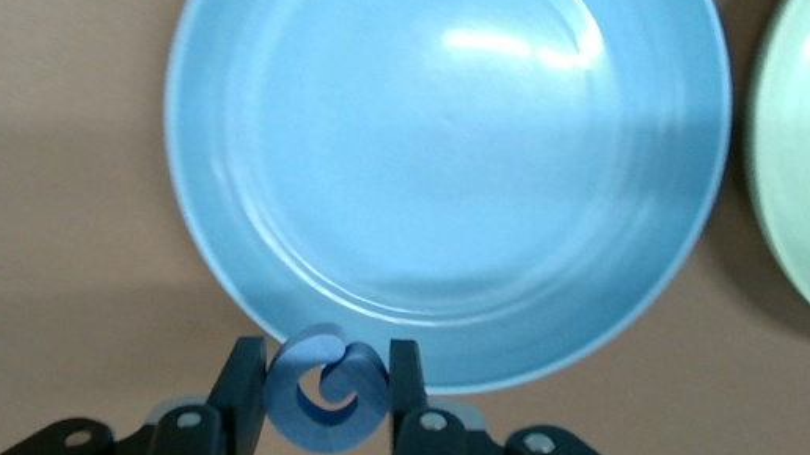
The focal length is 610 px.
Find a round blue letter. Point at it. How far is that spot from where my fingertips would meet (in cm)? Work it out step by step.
Where the fingertips would meet: pixel (326, 391), depth ≈ 16.4 cm
Round blue letter: pixel (325, 388), depth ≈ 15.3 cm
Ahead = object depth − fingertip depth = 15.3 − 16.4 = -1.1 cm
Right of the fingertips ≈ 0.1 cm
Down from the fingertips ≈ -0.5 cm
Distance = √(ahead² + right² + down²) = √((-1.1)² + 0.1² + (-0.5)²) = 1.2 cm
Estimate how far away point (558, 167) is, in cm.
23.3
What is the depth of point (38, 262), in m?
0.229
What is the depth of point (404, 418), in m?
0.124
